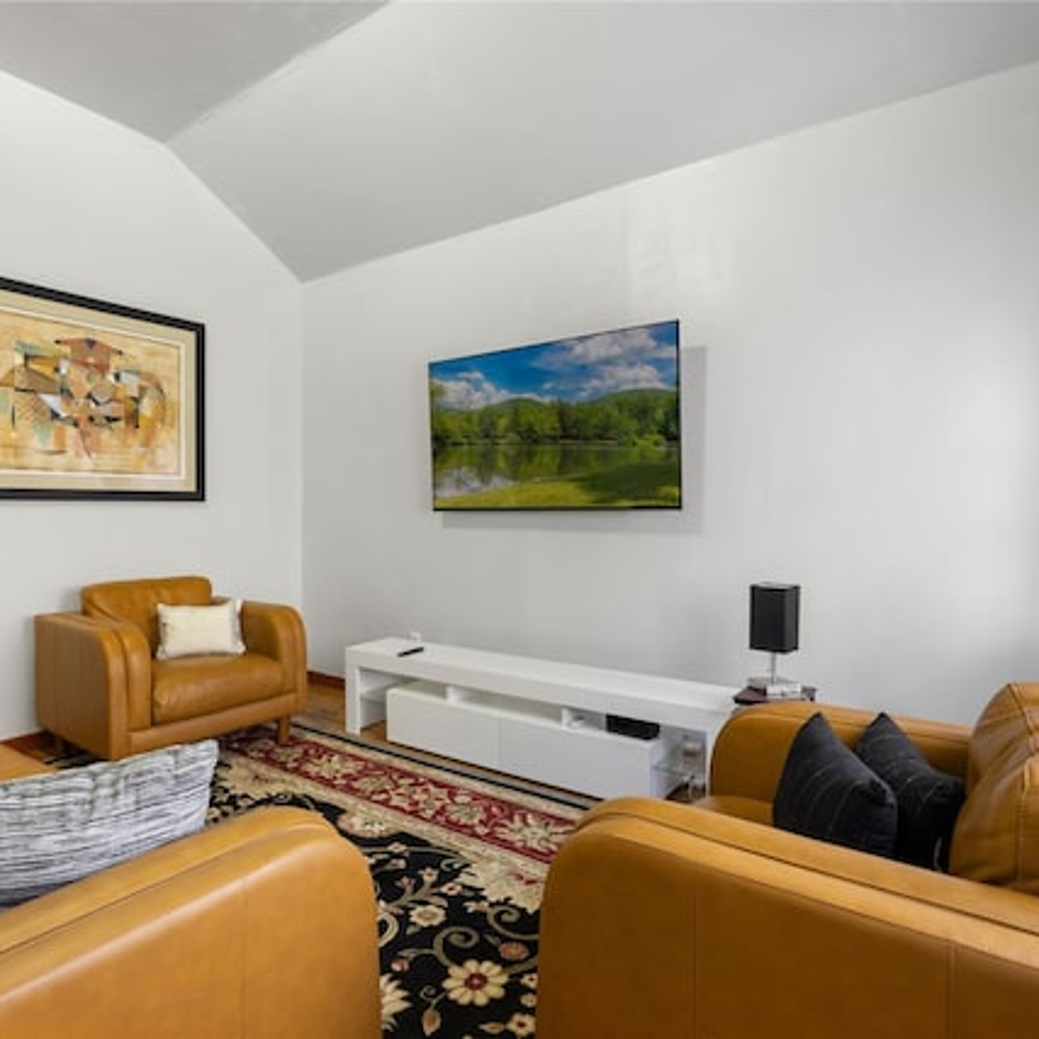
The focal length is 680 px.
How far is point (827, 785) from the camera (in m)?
1.298
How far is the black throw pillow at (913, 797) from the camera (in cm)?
126.1
